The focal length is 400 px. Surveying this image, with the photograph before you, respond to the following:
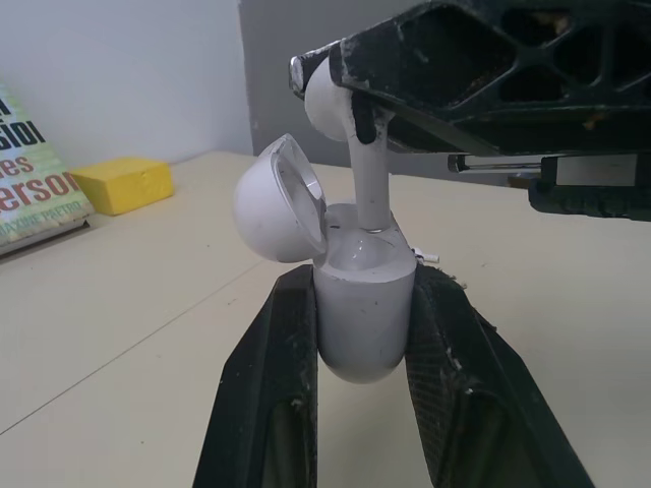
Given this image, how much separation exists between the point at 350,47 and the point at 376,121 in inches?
0.49

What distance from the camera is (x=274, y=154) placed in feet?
0.252

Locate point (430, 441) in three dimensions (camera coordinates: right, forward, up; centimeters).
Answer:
(1.8, 6.9, -3.4)

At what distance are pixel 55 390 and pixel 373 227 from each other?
25.7cm

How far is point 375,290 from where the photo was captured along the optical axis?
7.4 centimetres

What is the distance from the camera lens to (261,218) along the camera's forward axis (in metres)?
0.072

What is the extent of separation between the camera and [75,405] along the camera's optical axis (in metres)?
0.226

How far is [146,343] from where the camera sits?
275mm

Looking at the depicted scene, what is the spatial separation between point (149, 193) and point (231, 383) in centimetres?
56.2

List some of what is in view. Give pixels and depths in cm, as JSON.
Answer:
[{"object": "white earbud case", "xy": [364, 306], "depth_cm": 7.5}]

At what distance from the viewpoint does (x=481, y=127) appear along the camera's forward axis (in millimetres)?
62

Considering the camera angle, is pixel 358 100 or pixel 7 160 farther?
pixel 7 160

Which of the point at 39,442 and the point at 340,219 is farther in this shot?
the point at 39,442

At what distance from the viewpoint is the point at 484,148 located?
0.065m

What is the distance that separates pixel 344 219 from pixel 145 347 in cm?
24.0

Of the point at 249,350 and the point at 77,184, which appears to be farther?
the point at 77,184

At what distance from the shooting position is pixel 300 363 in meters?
0.063

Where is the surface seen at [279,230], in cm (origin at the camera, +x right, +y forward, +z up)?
(-0.9, 7.2, 0.2)
